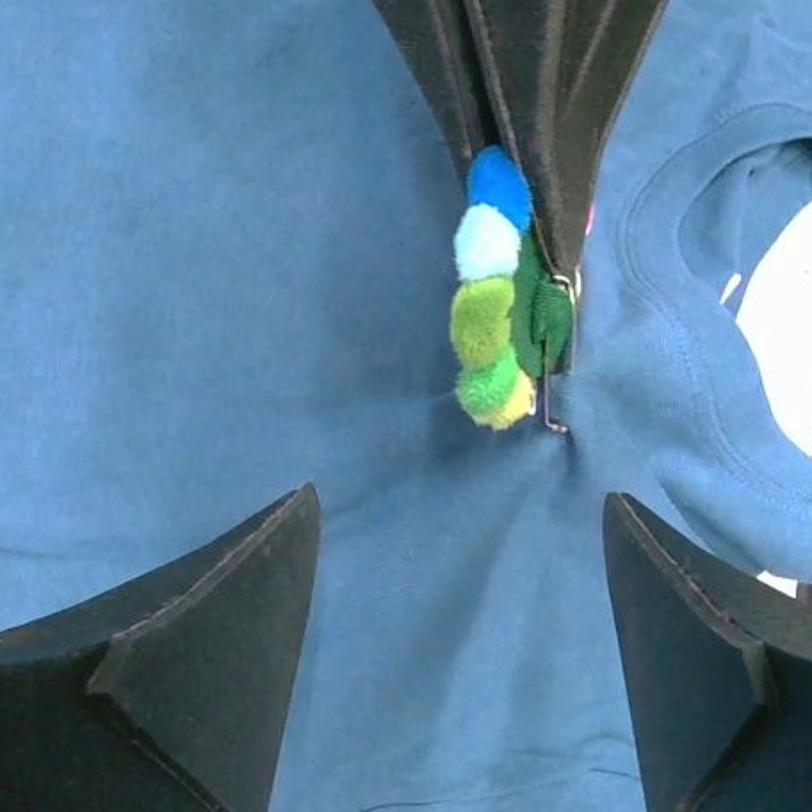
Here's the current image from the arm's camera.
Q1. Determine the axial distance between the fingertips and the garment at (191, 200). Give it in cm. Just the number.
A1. 10.5

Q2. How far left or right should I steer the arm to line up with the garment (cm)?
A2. left 8.4

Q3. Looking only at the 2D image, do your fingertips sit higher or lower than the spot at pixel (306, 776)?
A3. higher

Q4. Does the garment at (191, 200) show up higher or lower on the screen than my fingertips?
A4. higher

